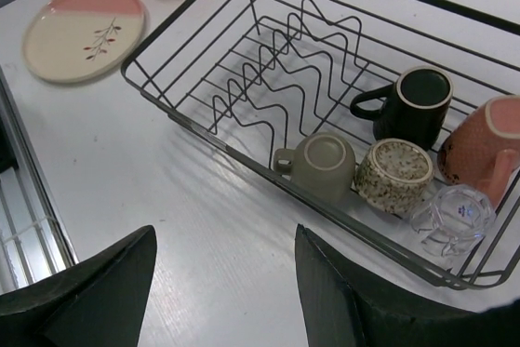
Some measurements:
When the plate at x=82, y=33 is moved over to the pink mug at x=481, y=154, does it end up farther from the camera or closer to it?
Closer.
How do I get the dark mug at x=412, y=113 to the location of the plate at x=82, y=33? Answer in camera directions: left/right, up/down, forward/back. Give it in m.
Left by 0.419 meters / up by 0.183 meters / forward by 0.254 meters.
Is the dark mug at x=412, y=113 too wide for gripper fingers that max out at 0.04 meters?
Yes.
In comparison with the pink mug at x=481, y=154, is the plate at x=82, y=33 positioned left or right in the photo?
Left.
